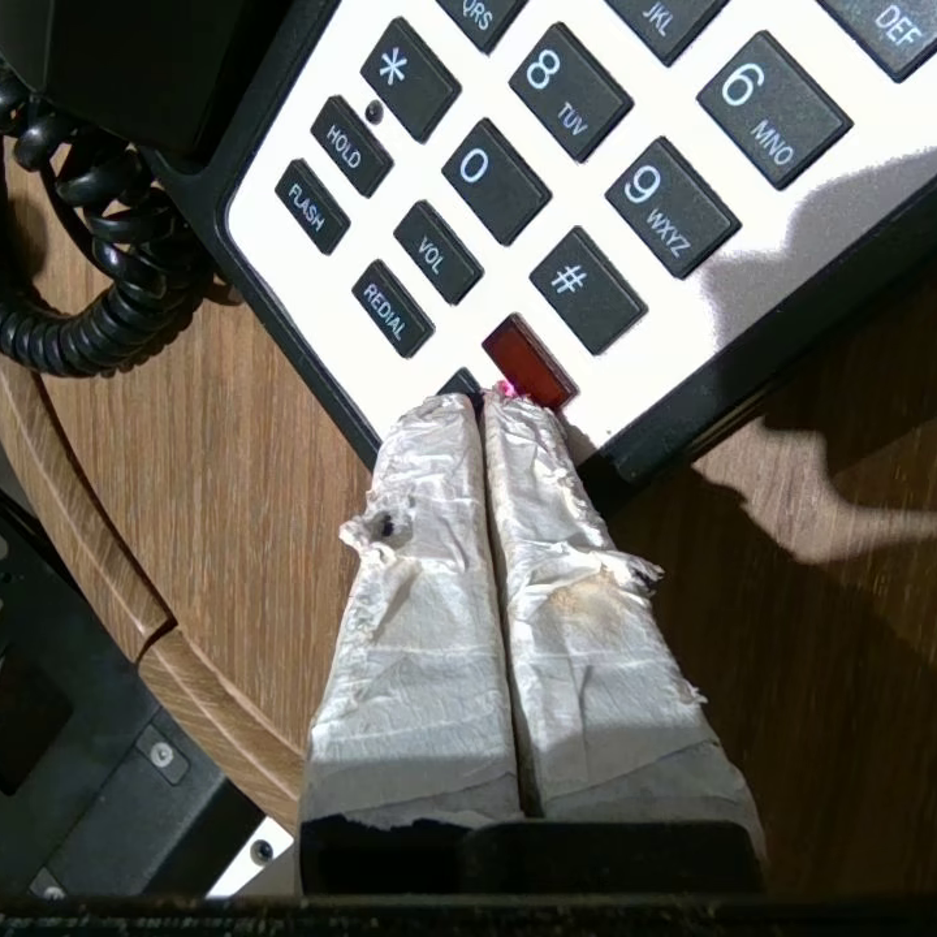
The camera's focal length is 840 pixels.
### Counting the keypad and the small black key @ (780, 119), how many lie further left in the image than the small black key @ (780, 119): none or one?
one

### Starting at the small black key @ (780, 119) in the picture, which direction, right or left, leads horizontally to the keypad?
left

